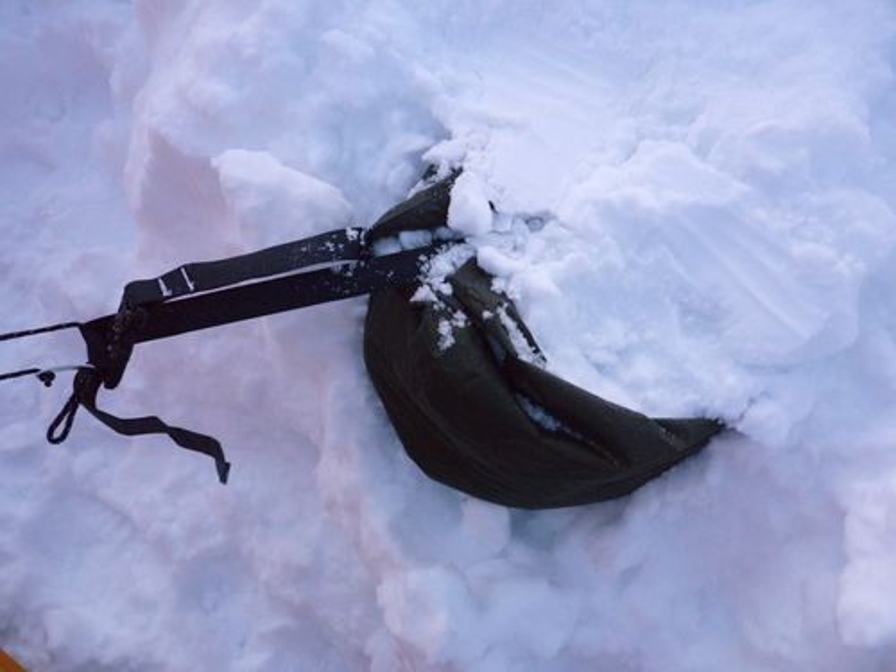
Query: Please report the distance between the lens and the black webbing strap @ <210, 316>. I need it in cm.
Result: 79.2
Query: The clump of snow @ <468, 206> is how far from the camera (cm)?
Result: 80.3
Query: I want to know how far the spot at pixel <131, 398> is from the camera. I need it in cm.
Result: 105.0
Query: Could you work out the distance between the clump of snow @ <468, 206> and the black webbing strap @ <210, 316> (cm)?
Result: 21.8
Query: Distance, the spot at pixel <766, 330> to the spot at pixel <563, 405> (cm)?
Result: 18.0
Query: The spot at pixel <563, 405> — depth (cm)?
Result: 76.6
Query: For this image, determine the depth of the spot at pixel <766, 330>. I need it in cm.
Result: 80.9
